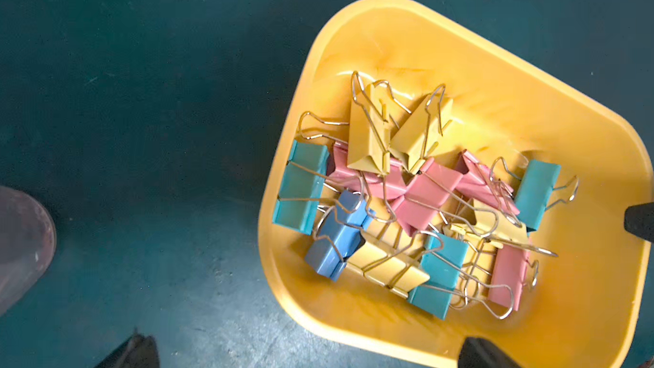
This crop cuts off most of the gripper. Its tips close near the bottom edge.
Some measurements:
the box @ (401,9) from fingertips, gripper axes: right: 4.8 cm, up: 8.3 cm, forward: 12.0 cm
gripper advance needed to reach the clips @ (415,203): 12.4 cm
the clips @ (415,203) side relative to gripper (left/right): right
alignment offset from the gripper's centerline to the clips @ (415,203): right: 7.3 cm, down: 2.8 cm
